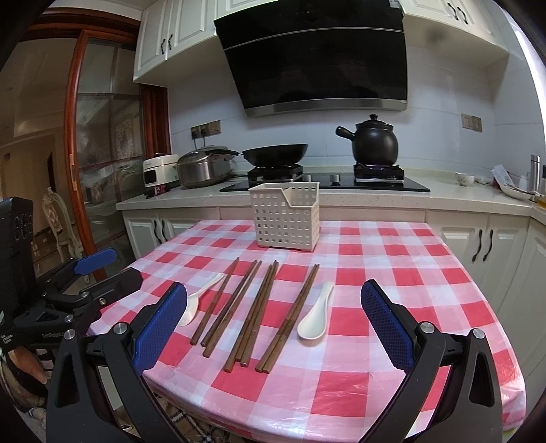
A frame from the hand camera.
**Find which of pixel (312,158) and pixel (206,335) lies farther from the camera.**
pixel (312,158)

**Pixel (247,251) vs pixel (230,57), which is nearer the lens?**
pixel (247,251)

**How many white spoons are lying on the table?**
Two white spoons

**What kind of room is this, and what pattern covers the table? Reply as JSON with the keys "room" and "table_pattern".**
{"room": "kitchen", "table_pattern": "red, pink and white checks"}

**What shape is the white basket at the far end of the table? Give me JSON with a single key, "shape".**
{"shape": "rectangular"}

**Could you check which is nearer to the camera, pixel (304,147) or pixel (241,324)?**
pixel (241,324)

**Which is farther from the spot the photo was taken from, pixel (423,121) or the chopsticks at (259,307)?**
pixel (423,121)

